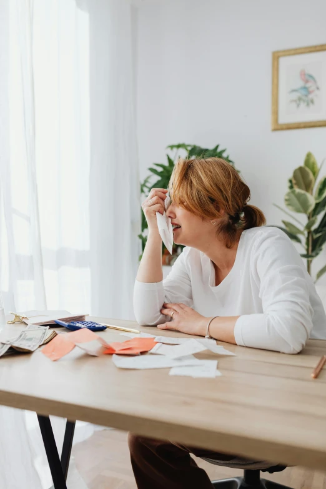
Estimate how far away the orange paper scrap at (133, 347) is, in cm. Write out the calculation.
Opposite edges: (103, 353), (155, 341)
True size across the line of sight ≈ 12.5 cm
Size in the image = √((155 - 103)² + (353 - 341)²) = 53 px
Focal length ≈ 440 px
Depth = focal length · true size / size in the image = 440 · 12.5 / 53 = 103.8 cm
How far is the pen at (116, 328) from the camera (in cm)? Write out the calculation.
Opposite edges: (97, 323), (139, 332)
True size across the line of sight ≈ 12.5 cm
Size in the image = √((139 - 97)² + (332 - 323)²) = 43 px
Depth = focal length · true size / size in the image = 440 · 12.5 / 43 = 127.9 cm
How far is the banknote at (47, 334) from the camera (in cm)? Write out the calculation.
Opposite edges: (31, 324), (48, 342)
True size across the line of sight ≈ 6.5 cm
Size in the image = √((48 - 31)² + (342 - 324)²) = 25 px
Depth = focal length · true size / size in the image = 440 · 6.5 / 25 = 114.4 cm
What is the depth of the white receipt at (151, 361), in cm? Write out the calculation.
Opposite edges: (112, 361), (203, 361)
True size across the line of sight ≈ 18.9 cm
Size in the image = 203 - 112 = 91 px
Depth = focal length · true size / size in the image = 440 · 18.9 / 91 = 91.4 cm
